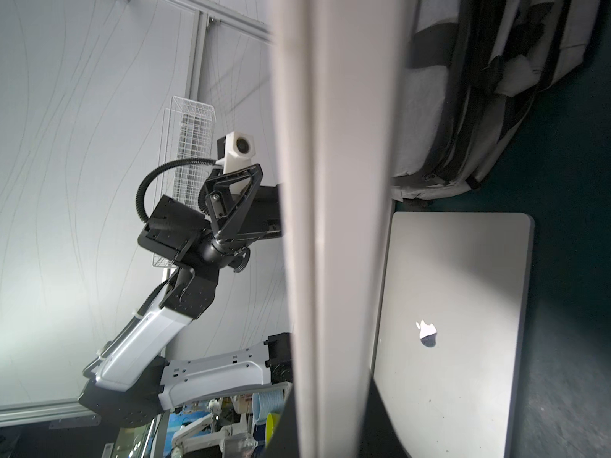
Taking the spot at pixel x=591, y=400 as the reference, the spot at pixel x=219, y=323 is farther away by 0.622m.
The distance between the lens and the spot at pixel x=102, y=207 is 0.697m.
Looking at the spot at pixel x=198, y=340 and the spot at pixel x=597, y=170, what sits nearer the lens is the spot at pixel x=597, y=170.
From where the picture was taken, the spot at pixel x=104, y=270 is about 0.709m away.
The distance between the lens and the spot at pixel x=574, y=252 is 0.200m.
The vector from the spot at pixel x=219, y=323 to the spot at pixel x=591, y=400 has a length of 0.795m.
